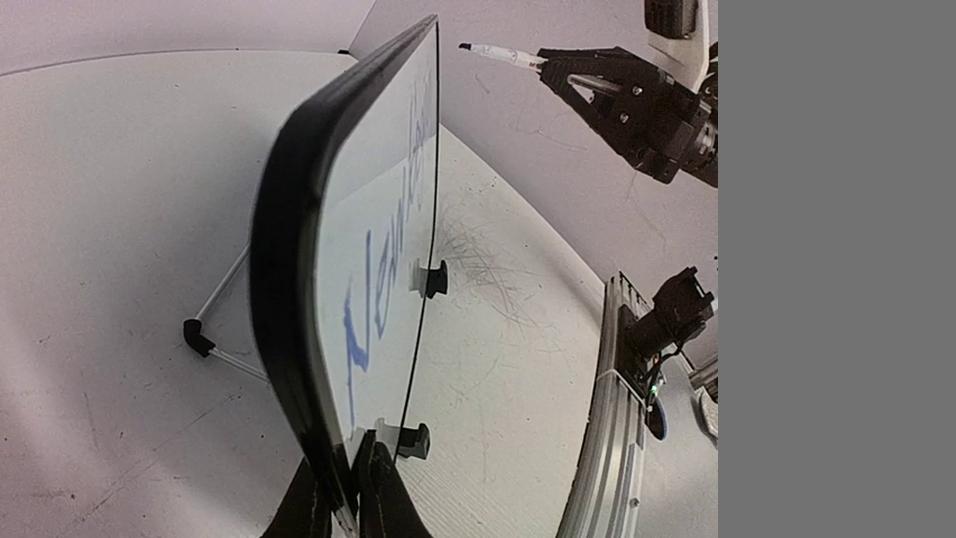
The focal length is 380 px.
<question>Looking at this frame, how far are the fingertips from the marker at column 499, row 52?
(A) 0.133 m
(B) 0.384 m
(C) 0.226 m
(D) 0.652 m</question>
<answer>C</answer>
